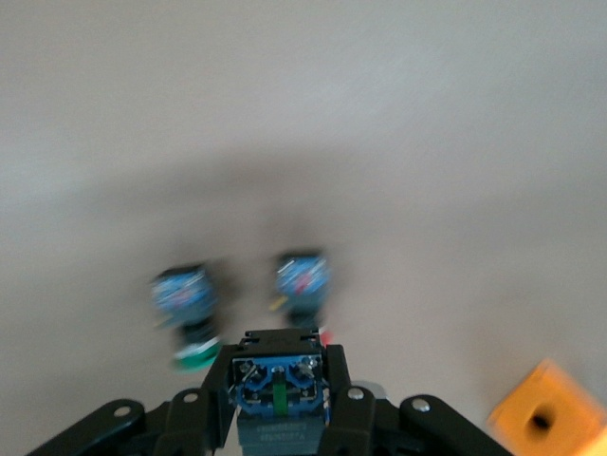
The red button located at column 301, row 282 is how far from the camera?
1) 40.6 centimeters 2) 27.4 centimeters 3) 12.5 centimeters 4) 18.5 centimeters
2)

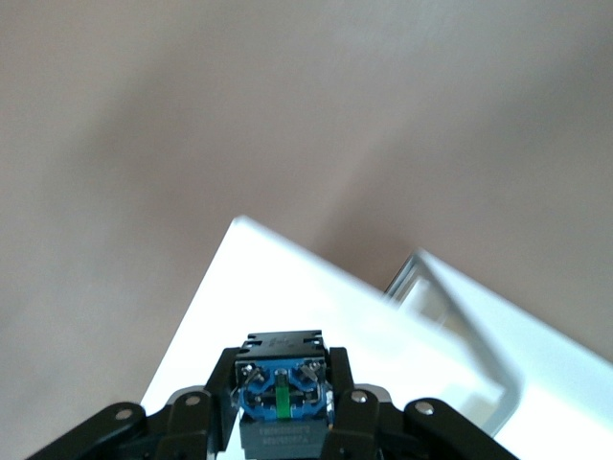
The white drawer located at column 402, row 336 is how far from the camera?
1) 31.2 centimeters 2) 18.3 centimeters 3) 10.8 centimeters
1)

